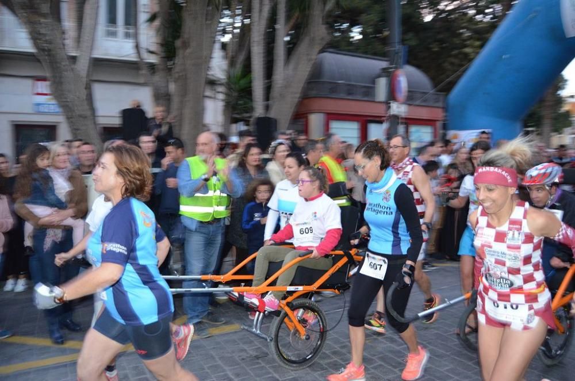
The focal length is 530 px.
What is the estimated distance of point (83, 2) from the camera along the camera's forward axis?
8.38 m

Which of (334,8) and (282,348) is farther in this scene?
(334,8)

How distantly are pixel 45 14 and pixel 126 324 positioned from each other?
18.4 feet

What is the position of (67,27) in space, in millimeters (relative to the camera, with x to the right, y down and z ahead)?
(-5739, -4254, 13922)

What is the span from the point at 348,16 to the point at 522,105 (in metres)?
9.28

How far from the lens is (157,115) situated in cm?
794

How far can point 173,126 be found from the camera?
28.2 feet

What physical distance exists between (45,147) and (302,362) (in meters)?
3.14

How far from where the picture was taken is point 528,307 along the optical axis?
306cm

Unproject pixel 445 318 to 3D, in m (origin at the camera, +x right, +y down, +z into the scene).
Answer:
(1.74, 1.40, 5.85)

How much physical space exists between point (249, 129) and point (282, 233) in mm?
4430

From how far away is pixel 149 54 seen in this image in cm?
1493

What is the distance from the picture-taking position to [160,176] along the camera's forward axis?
5.95 metres

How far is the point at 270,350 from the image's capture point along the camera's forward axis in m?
4.46

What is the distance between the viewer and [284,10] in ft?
33.5

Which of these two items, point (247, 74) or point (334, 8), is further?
point (247, 74)

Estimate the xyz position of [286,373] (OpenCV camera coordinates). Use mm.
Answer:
(-7, 1510, 4398)

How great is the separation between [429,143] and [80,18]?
642cm

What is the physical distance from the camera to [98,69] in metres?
14.7

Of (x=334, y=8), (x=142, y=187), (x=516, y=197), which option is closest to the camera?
(x=142, y=187)

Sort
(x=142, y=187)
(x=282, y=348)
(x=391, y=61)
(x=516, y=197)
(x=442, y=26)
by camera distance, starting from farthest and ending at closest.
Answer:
(x=442, y=26), (x=391, y=61), (x=282, y=348), (x=516, y=197), (x=142, y=187)

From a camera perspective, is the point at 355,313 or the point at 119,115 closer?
the point at 355,313

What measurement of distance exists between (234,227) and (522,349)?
13.5ft
